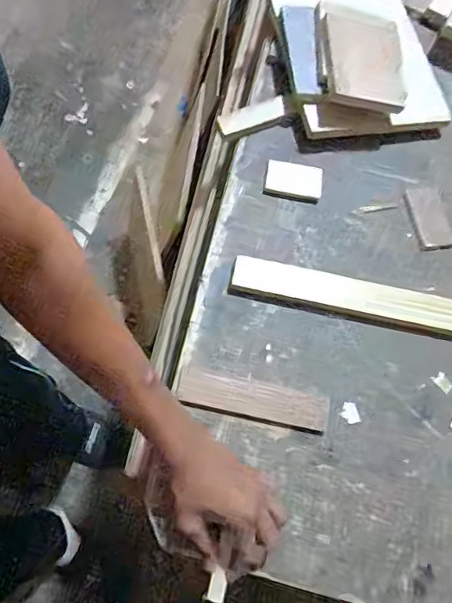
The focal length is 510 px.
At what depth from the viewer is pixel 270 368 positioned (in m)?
0.624

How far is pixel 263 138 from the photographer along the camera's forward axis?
72.6cm

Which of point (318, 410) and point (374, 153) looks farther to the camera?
point (374, 153)

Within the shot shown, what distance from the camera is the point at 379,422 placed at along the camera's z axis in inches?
24.47

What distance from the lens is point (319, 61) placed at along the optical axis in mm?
696

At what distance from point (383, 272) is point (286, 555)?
36.3 cm

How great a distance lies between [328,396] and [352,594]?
20.0cm

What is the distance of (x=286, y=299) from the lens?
2.113ft

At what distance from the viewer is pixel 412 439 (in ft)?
2.031

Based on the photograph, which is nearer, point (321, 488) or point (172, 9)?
point (321, 488)

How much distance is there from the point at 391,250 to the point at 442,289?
0.269ft

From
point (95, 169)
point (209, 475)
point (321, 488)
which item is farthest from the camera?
point (95, 169)

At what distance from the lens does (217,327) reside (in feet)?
2.074

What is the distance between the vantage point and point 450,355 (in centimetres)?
64.8

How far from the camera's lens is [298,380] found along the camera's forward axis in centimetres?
62.2

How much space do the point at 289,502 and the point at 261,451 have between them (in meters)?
0.060

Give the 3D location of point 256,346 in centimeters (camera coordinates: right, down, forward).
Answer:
(3.7, 5.3, 63.0)

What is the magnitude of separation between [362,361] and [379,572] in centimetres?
22.2

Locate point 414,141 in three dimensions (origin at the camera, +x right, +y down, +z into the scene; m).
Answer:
(0.274, -0.234, 0.735)

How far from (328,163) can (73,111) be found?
4.231 ft

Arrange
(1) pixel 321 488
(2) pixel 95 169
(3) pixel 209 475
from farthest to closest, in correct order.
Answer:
1. (2) pixel 95 169
2. (1) pixel 321 488
3. (3) pixel 209 475

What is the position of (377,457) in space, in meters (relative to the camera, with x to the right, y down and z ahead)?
(0.172, 0.176, 0.609)

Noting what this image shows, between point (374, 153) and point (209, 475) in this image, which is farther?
point (374, 153)
